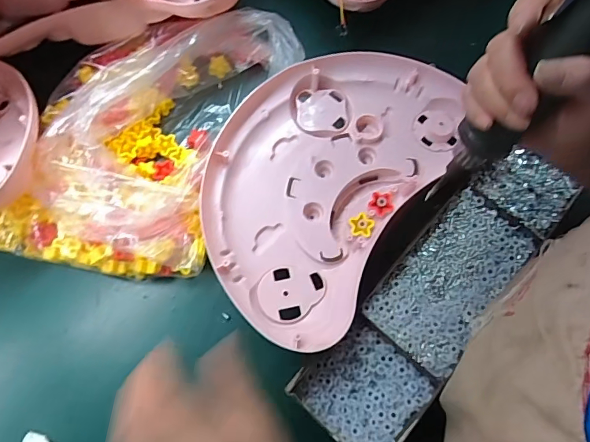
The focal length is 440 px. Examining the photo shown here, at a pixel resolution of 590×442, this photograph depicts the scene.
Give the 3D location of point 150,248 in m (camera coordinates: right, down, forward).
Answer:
(-0.138, 0.026, 0.419)

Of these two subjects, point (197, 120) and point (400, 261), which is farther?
point (197, 120)

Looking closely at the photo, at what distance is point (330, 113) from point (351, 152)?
0.174 feet

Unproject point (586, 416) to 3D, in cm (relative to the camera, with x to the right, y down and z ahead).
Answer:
(14.1, 9.5, 21.2)

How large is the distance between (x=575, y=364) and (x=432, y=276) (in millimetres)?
211

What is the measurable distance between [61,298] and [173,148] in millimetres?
196

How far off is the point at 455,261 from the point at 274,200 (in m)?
0.196

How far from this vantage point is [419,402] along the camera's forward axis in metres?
0.397

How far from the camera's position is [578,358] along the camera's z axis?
0.750ft

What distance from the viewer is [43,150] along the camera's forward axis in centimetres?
42.4

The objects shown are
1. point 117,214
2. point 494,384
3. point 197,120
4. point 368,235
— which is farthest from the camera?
point 197,120

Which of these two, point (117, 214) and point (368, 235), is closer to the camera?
point (117, 214)

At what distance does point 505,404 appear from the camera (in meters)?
0.248

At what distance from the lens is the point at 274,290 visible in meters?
0.422

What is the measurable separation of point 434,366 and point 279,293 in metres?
0.157

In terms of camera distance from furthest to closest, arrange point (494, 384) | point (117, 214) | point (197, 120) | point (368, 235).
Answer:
point (197, 120)
point (368, 235)
point (117, 214)
point (494, 384)

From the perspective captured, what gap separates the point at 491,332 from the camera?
306mm

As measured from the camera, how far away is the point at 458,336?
1.361 ft

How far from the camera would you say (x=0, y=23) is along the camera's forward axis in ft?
1.766

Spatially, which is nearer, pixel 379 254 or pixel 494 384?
pixel 494 384

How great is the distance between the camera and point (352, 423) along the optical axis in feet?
1.326

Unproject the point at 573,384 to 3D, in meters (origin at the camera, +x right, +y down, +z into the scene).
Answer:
(0.142, 0.083, 0.224)

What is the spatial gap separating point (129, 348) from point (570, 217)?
1.558ft
